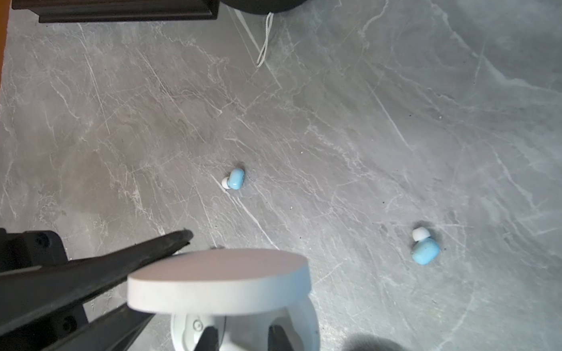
Camera distance of point 336,192? Answer: 26.3cm
How far does the camera sit from point 508,2? Answer: 23.7cm
I want the one farther from the camera, point 477,43 or point 174,52. Answer: Point 174,52
What is the distance between point 439,174 and point 174,52, measured point to point? Answer: 29.8cm
Which object has the greater depth, point 66,120 or point 439,174? Answer: Point 66,120
So how far away from us is point 469,280 in this picture? Answer: 23.7cm
How far do you reckon point 469,280 is from point 477,43? Answer: 17.6cm
